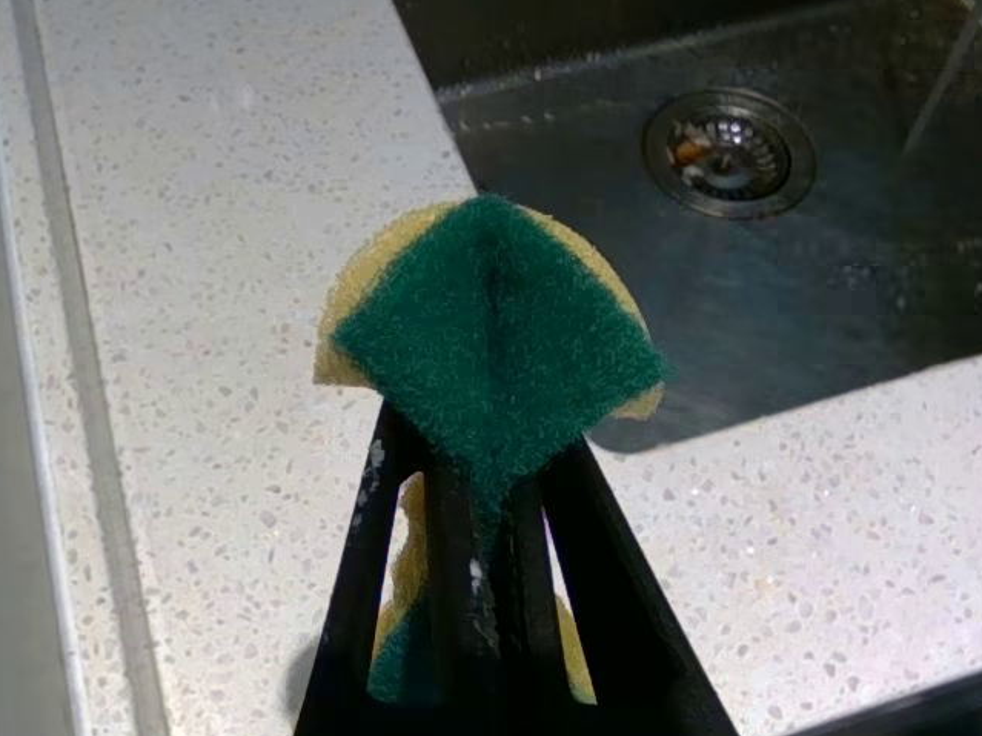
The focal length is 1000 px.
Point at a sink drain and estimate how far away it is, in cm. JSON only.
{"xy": [729, 151], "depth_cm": 69.8}
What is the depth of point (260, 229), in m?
0.390
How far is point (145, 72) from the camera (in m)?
0.428
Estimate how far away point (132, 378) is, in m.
0.357
